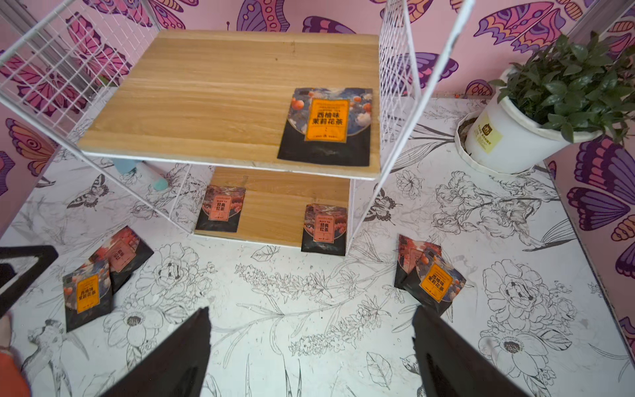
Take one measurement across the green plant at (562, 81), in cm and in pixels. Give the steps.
Real size ≈ 14.3 cm
Edges: (561, 133), (563, 34)
Size in pixels = √((563 - 561)² + (133 - 34)²) = 99 px
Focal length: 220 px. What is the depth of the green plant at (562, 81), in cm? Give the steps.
Distance = focal length · real size / size in pixels = 220 · 14.3 / 99 = 31.8 cm
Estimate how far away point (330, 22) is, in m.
0.482
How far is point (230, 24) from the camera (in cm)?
50.1
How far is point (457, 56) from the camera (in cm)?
52.1
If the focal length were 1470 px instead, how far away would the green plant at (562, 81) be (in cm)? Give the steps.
Distance = focal length · real size / size in pixels = 1470 · 14.3 / 99 = 212.3 cm
